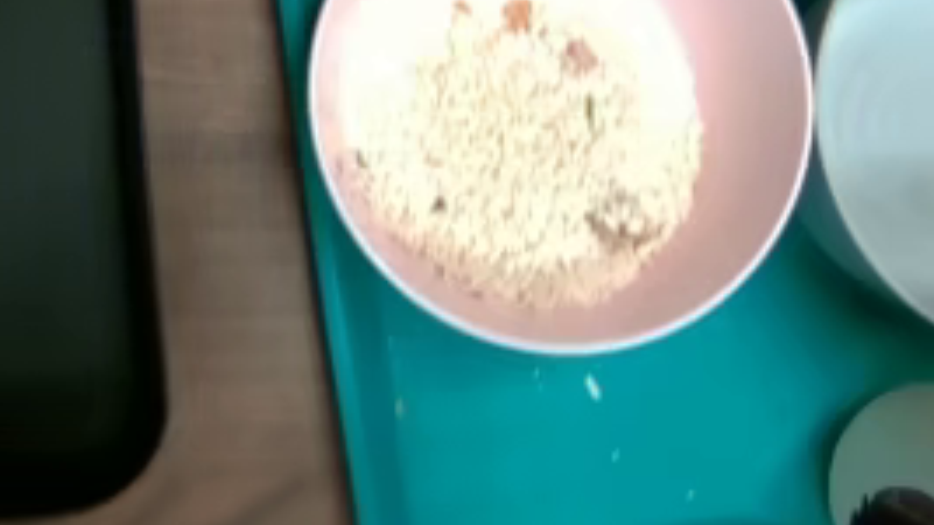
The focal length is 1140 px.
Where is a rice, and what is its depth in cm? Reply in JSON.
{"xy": [526, 148], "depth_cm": 29.4}
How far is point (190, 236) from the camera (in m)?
0.304
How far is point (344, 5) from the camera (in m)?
0.270
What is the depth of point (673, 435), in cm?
30.6
